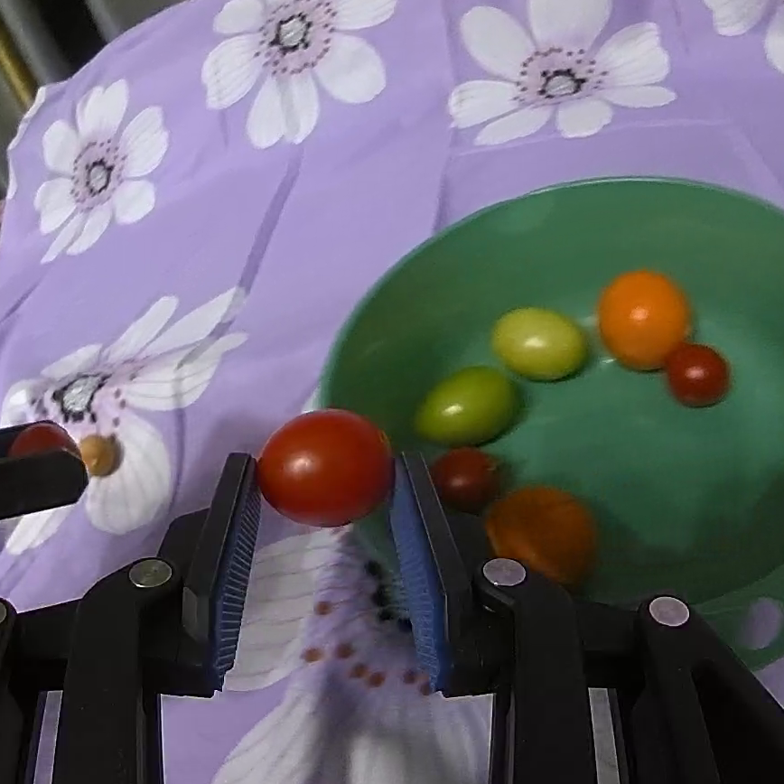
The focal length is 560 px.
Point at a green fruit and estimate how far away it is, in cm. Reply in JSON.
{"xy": [471, 408], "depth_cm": 23.1}
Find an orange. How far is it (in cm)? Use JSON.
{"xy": [641, 306], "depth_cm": 21.5}
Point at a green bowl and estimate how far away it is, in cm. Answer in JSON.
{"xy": [726, 506], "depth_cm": 16.5}
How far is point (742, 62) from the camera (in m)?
0.399
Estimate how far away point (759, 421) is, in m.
0.179
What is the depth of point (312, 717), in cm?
14.2
